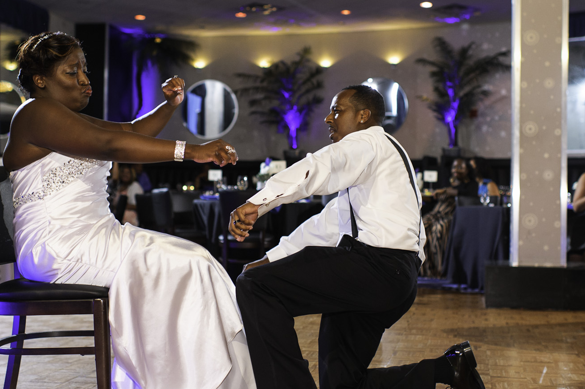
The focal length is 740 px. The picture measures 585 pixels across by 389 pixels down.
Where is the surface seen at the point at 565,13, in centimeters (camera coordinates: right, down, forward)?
(196, -131, 541)

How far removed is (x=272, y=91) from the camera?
42.8 ft

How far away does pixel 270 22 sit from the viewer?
1228 cm

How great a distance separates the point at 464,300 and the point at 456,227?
835 millimetres

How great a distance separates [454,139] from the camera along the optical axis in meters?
12.2

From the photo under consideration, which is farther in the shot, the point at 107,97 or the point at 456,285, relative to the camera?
the point at 107,97

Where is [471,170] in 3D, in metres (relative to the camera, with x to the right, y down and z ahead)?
(1.69, -0.23, 7.10)

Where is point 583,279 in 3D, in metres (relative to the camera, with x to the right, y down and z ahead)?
(2.07, 0.61, 5.36)

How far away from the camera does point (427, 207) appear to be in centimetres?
764

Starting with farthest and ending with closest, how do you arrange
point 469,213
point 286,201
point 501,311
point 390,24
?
point 390,24, point 469,213, point 501,311, point 286,201

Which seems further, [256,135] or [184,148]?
[256,135]

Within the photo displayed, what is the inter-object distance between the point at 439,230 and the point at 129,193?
3.64m

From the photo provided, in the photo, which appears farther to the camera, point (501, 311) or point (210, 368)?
point (501, 311)

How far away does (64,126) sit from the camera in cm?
231

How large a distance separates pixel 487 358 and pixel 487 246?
2.59 m

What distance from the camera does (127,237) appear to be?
2433 millimetres

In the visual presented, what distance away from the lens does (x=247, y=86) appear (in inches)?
526

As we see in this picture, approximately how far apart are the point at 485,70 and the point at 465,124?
933mm

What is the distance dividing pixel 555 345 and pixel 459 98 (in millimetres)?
8635

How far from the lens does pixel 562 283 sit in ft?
17.6

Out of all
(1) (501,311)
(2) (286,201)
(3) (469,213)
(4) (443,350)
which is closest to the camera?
(2) (286,201)

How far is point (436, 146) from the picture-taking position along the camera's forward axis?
12.6 meters

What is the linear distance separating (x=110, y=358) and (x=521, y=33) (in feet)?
13.8
